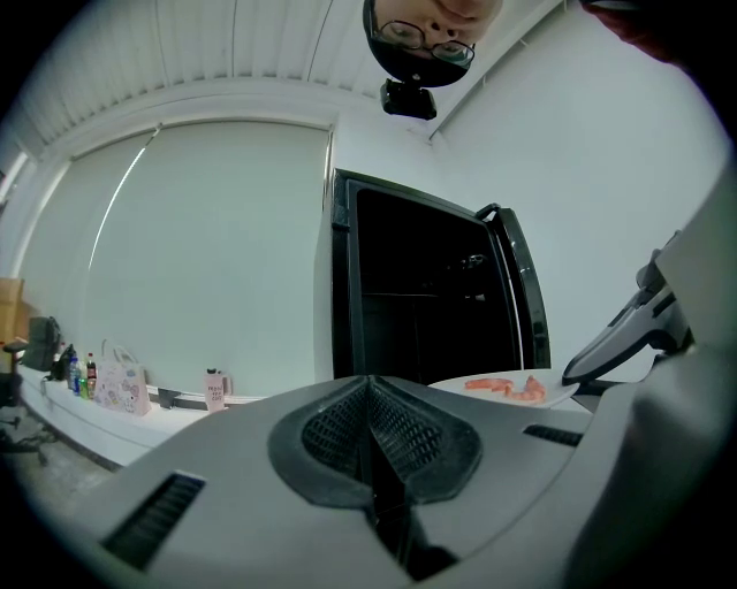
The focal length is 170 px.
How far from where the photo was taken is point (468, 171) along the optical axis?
1.266 metres

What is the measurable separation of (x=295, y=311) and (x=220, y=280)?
543mm

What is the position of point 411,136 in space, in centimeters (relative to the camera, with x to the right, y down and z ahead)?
(39.3, -134.2, 118.8)

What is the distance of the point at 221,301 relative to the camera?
0.924 m

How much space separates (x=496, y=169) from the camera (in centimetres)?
102.3

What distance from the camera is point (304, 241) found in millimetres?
1134

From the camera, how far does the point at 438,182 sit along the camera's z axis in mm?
1148

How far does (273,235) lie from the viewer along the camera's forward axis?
1.068m

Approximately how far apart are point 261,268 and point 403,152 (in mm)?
1328

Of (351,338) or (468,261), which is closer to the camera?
(351,338)

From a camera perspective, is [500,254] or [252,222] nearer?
[500,254]

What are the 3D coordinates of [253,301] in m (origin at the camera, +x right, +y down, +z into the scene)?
(-0.718, 0.075, 0.996)

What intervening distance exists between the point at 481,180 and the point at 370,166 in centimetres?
98.0

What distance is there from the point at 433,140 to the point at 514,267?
171.9cm

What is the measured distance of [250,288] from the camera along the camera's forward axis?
3.265 feet

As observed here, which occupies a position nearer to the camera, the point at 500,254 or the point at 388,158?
the point at 500,254

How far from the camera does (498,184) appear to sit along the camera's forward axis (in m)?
1.036

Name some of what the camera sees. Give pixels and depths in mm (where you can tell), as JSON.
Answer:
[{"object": "fridge door", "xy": [507, 287], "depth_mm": 314}, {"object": "plate", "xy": [507, 392]}]
